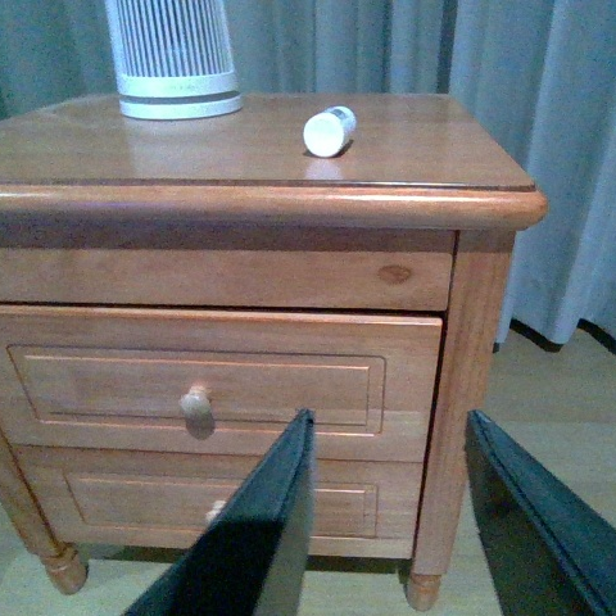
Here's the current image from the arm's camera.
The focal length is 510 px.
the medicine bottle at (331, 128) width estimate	30 mm
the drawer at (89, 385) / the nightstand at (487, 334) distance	317 mm
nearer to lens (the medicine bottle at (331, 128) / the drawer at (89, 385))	The medicine bottle
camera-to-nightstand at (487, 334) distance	371 mm
